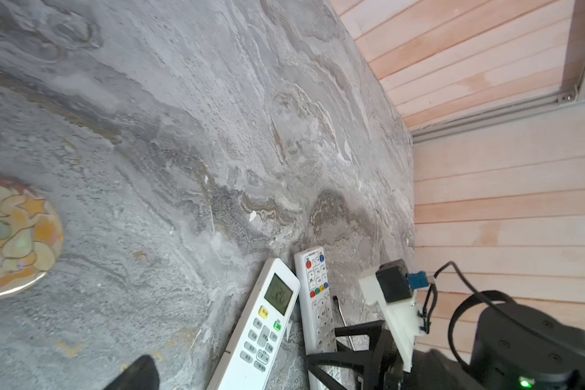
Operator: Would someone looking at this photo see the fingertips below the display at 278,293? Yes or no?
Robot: Yes.
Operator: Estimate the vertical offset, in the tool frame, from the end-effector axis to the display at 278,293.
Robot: Down: 10.6 centimetres.
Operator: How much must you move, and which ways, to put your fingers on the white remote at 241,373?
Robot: Left: 3.8 centimetres, then down: 13.2 centimetres, then forward: 9.0 centimetres.
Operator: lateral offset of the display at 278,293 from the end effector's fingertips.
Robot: Left: 0.7 centimetres.
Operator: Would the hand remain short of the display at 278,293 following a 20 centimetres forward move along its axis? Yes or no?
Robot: No.
